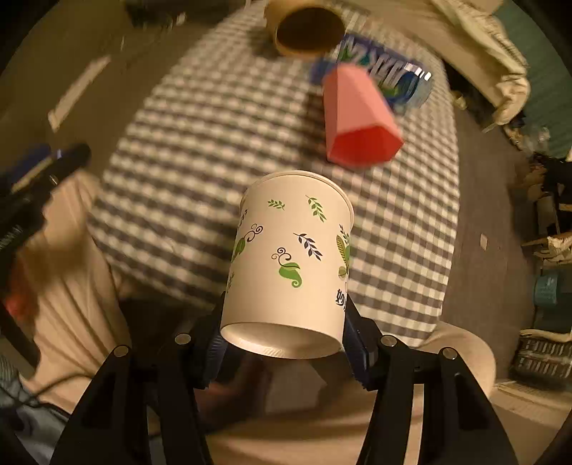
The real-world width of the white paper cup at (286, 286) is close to 2.1 inches.
